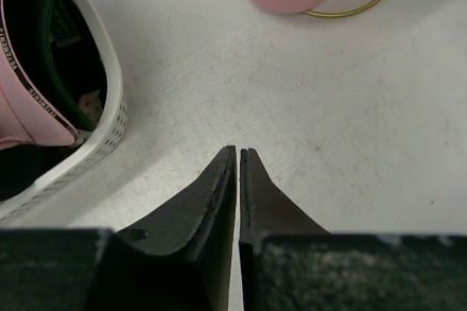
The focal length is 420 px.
[request] what sideways direction should the white basket seen at column 106, row 135 move in to be centred in the image horizontally?
[reply] right
[request] In the direction the gripper is pointing, would moving 20 cm take the fingertips beyond the white basket seen at column 106, row 135? (Y/N)
[reply] Y
